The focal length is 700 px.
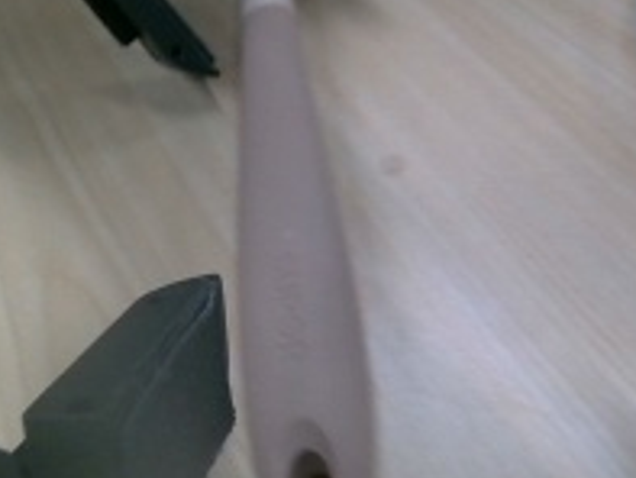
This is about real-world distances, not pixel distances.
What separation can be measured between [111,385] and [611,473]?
8.5cm

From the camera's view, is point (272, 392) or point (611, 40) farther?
point (611, 40)

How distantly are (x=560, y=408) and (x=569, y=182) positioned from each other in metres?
0.053

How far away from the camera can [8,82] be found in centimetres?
21.3

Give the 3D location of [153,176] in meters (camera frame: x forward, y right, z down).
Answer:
(0.178, -0.039, -0.015)

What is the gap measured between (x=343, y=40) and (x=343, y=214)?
0.195 feet

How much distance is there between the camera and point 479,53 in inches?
7.03

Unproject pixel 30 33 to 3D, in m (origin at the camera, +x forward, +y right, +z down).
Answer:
(0.225, -0.085, -0.061)

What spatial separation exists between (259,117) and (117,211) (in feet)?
0.140

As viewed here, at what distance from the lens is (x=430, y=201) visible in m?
0.154

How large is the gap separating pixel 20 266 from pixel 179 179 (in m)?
0.041

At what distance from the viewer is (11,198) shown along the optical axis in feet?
0.603

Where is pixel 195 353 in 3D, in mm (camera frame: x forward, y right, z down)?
(85, -14, 14)

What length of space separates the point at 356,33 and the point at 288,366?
10.6 centimetres

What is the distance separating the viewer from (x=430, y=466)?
0.395 feet

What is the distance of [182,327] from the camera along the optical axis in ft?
0.274

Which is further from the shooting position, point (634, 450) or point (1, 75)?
point (1, 75)

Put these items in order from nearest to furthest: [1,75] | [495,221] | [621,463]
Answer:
1. [621,463]
2. [495,221]
3. [1,75]

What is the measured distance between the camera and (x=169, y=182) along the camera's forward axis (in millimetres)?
176

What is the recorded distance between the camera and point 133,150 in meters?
0.185

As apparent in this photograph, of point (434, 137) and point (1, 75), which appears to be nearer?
point (434, 137)

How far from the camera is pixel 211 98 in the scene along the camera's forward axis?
7.47 inches

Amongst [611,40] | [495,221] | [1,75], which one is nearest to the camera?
[495,221]
